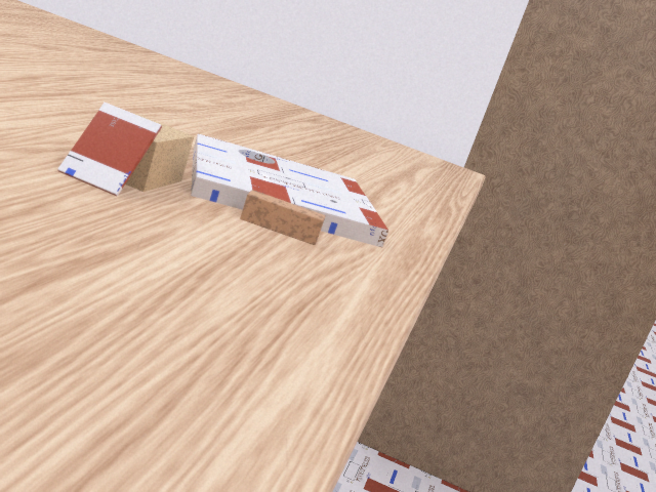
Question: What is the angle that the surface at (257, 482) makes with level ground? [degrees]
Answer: 0

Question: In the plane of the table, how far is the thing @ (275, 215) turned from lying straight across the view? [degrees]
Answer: 6

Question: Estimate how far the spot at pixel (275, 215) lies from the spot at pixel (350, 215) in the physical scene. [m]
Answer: 0.092

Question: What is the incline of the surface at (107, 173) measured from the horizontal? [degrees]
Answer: 50

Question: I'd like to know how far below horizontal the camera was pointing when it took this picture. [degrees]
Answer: 17

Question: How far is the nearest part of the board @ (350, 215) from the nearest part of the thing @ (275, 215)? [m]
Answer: 0.013

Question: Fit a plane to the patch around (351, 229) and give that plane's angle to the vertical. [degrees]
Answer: 0

